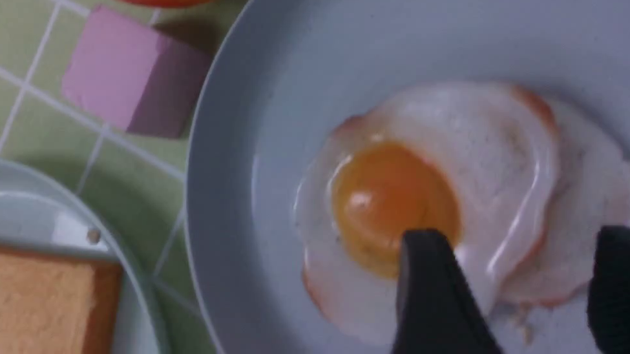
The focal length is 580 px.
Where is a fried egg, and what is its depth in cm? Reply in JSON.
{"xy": [439, 162], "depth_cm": 17.9}
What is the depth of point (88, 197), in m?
0.248
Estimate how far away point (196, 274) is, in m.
0.209
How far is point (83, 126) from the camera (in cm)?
25.4
